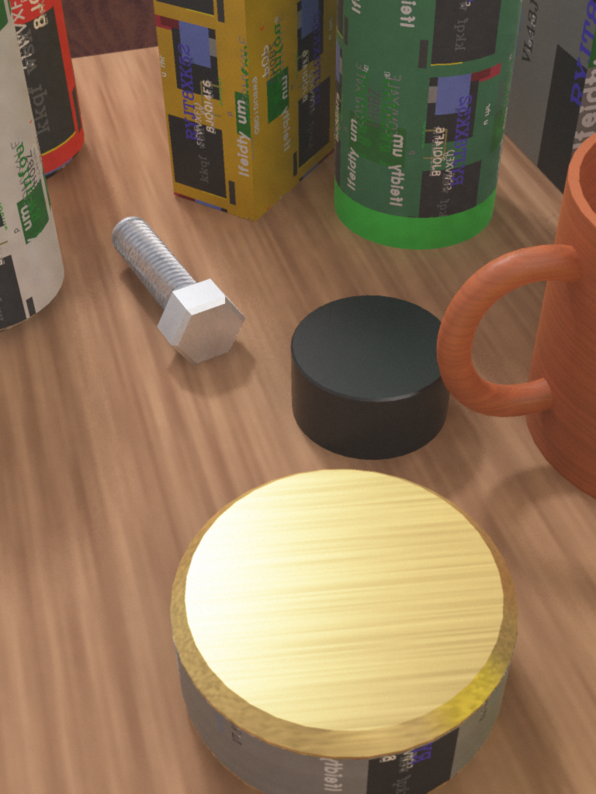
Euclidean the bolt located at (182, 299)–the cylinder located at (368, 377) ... 7.4cm
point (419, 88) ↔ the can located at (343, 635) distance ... 21.0cm
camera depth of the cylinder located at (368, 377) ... 32.1cm
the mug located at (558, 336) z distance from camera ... 30.5cm
